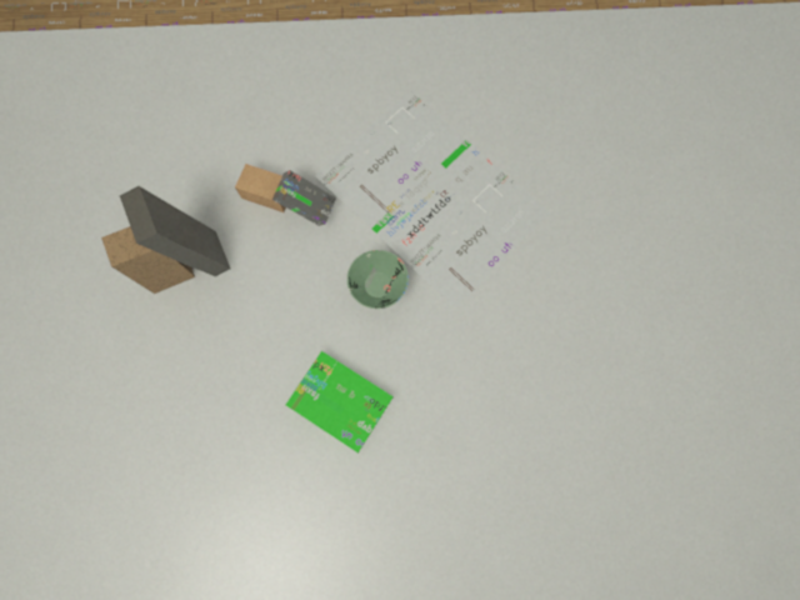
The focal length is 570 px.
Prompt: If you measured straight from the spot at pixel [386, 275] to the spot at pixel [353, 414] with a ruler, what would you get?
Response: About 20.4 cm.

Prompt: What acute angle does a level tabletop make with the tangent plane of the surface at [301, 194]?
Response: About 35 deg.

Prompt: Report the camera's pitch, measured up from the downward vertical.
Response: About 14 deg.

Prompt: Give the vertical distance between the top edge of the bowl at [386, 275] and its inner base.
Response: About 3.0 cm.

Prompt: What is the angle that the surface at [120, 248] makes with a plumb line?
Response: About 90 deg.

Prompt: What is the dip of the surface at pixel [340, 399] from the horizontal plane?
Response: About 0 deg.

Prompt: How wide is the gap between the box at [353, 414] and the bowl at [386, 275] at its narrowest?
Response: About 8.3 cm.

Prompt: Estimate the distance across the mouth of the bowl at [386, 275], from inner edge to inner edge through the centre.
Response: About 8.3 cm.

